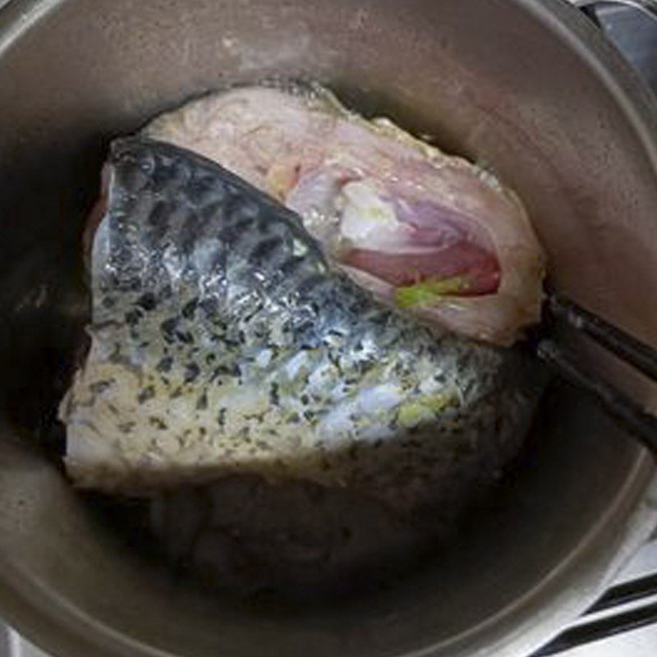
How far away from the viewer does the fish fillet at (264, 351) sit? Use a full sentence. The z-distance from the camera to the fish fillet at (264, 351) is 496 mm.
